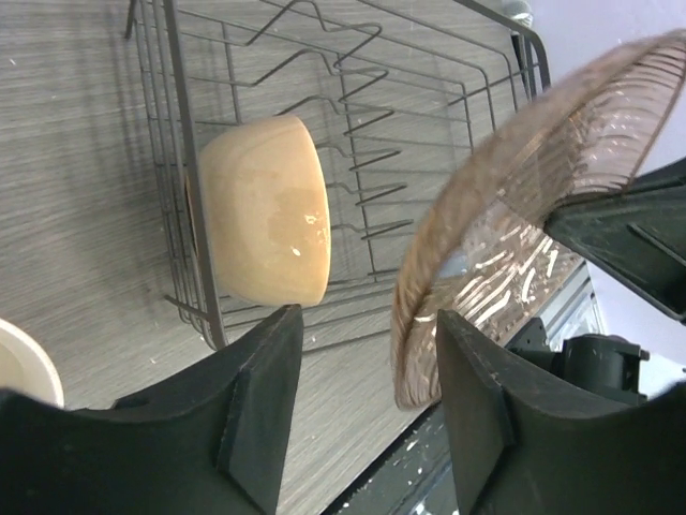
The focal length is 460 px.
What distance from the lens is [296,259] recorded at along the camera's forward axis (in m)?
0.238

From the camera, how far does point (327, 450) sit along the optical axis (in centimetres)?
38.4

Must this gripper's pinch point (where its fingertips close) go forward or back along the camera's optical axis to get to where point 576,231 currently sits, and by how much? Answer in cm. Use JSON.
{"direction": "forward", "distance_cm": 5.6}

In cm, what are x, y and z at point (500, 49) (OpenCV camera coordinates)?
(22.6, -29.8, 64.7)

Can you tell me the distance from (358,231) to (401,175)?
0.090 metres

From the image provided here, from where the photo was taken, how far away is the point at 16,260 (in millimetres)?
265

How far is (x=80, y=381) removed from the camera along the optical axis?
27.8 cm

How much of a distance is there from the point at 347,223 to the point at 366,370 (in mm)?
135

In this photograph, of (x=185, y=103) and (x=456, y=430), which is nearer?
(x=456, y=430)

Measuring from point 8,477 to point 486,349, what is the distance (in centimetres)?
8.6

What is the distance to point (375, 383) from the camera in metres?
0.427

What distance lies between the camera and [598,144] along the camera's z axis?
175 millimetres

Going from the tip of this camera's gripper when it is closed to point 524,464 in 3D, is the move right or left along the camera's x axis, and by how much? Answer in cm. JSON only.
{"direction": "right", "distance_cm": 1.7}

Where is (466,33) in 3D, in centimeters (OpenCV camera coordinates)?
(16.3, -29.3, 59.4)

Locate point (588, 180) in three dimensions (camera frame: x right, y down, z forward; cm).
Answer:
(10.8, -3.4, 19.4)

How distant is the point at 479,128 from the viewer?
58.8 cm

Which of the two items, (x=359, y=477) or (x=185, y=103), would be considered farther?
(x=359, y=477)

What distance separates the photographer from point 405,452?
44.0 centimetres

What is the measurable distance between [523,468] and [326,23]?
44.8 centimetres

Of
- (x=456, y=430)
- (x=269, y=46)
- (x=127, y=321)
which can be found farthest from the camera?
(x=269, y=46)

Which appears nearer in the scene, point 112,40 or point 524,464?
point 524,464

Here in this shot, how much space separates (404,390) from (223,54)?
0.305m

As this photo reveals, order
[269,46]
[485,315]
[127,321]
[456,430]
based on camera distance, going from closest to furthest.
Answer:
[456,430], [485,315], [127,321], [269,46]

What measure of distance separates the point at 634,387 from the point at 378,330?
0.264 metres

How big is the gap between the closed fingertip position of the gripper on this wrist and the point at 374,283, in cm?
29.0

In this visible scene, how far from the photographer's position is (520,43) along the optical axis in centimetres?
67.5

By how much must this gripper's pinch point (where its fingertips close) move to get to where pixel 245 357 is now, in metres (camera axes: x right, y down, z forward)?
(-0.028, 0.003, -0.050)
